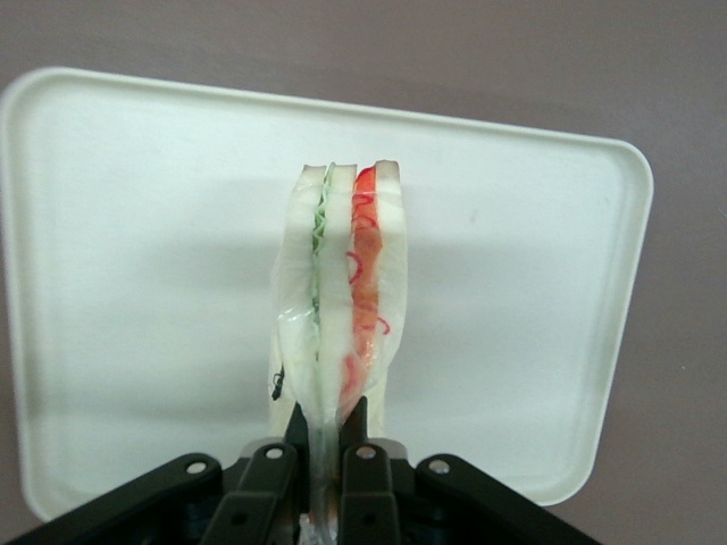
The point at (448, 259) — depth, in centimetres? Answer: 28.0 centimetres
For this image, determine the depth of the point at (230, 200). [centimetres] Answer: 24.9 centimetres
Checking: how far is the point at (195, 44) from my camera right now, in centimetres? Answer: 23.1 centimetres
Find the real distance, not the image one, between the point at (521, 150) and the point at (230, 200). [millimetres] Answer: 179 millimetres
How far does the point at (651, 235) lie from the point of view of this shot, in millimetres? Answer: 304 millimetres
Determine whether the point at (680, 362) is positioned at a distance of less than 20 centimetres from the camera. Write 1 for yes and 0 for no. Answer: 0
